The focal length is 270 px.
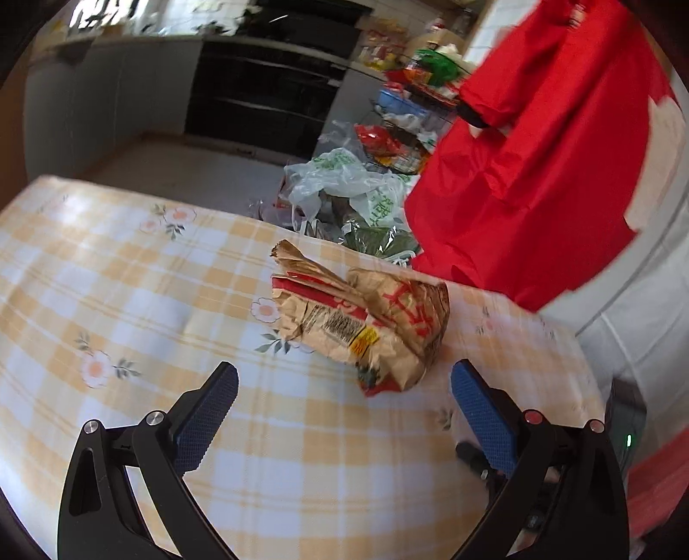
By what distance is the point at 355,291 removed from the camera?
0.593 ft

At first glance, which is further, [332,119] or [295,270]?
[332,119]

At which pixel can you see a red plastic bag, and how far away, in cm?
[538,172], 23.6 cm

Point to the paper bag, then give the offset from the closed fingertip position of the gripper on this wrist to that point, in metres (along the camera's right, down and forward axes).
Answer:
[366, 323], offset (0.015, -0.011, 0.036)

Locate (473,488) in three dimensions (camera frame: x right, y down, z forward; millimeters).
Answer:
(115, 178, 161)

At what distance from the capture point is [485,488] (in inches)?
6.39

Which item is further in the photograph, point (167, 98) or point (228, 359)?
point (167, 98)

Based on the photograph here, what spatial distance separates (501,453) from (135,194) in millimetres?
405

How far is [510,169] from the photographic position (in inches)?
10.00

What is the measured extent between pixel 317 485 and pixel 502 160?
382 millimetres

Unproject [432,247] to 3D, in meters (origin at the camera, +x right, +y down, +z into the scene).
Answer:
(0.167, -0.073, 0.469)

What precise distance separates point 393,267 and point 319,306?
0.184m

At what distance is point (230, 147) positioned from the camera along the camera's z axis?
1422mm

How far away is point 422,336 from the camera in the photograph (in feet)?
0.584

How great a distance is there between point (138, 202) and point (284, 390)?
0.282 m

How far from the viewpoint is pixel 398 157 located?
986 mm

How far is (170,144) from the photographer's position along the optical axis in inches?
50.42

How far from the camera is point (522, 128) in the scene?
0.225 meters

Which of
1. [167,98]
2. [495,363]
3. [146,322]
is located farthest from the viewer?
[167,98]
